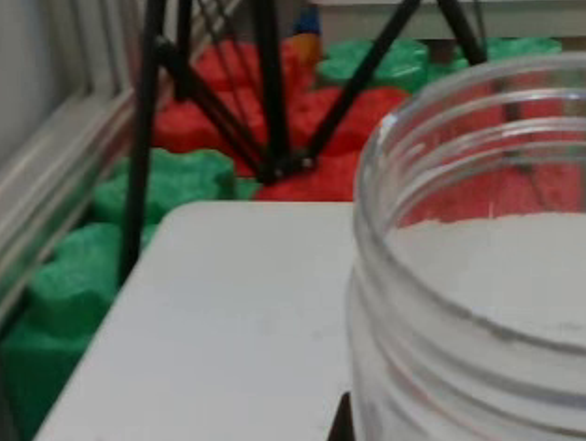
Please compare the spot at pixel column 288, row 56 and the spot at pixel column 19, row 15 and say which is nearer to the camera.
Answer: The spot at pixel column 19, row 15.
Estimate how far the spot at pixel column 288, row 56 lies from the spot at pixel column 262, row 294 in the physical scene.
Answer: 58 cm or so.
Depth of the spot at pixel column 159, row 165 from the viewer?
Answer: I'd estimate 104 cm.
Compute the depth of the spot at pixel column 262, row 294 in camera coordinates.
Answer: 74 cm, roughly.
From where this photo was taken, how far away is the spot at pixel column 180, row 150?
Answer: The spot at pixel column 180, row 150 sits about 110 cm away.
